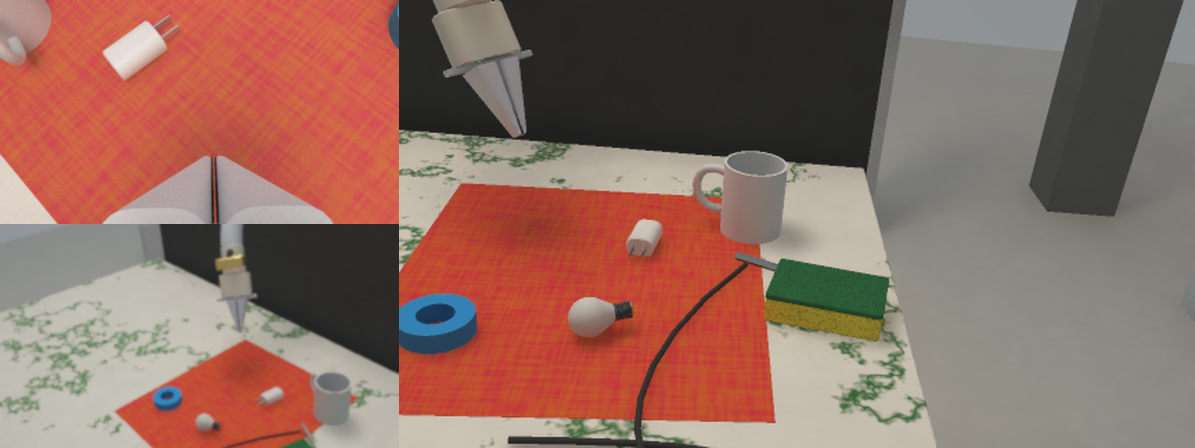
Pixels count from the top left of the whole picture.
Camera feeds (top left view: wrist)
I need to line up with the plug. How far sideways, in metres? Answer: left 0.058m
How far is the plug beyond where the jaws currently end, along the gripper axis, in metres? Answer: 0.136m
End effector frame, image vertical: up or down toward the plug? Answer: up
